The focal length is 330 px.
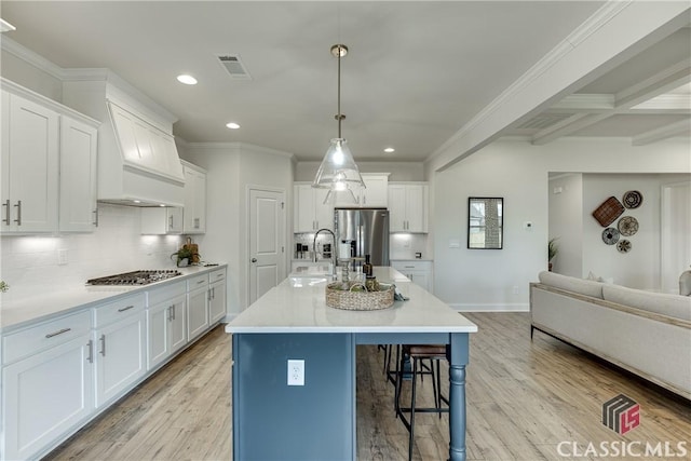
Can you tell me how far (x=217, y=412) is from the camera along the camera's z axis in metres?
2.47

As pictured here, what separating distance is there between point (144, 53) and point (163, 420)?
2707 mm

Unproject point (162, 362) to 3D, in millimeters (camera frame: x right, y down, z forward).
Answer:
(-1750, 1260, 3141)

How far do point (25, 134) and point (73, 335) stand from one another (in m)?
1.30

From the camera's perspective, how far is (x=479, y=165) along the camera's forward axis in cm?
553

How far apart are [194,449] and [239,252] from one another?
3.05 m

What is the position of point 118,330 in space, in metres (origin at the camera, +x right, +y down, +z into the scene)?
(-1.72, 0.76, 2.48)

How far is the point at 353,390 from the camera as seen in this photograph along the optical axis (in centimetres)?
174

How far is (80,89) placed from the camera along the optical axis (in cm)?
274

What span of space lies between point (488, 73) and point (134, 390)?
13.3ft

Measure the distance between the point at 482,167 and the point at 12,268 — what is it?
228 inches

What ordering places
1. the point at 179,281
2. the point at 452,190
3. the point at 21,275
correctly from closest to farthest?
the point at 21,275, the point at 179,281, the point at 452,190

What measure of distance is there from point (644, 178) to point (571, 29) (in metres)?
5.99

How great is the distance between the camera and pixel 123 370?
2555 millimetres

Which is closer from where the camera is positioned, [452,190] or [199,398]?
[199,398]

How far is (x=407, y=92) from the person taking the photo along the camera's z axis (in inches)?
123

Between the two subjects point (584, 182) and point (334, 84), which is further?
point (584, 182)

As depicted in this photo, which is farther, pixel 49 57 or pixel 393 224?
pixel 393 224

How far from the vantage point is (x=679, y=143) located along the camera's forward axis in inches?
209

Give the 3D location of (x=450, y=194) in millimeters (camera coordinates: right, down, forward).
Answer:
(1792, -607, 5590)

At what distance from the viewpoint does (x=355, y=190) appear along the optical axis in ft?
18.6

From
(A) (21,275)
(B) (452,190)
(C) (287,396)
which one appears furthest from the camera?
(B) (452,190)

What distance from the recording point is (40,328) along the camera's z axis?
6.09 ft
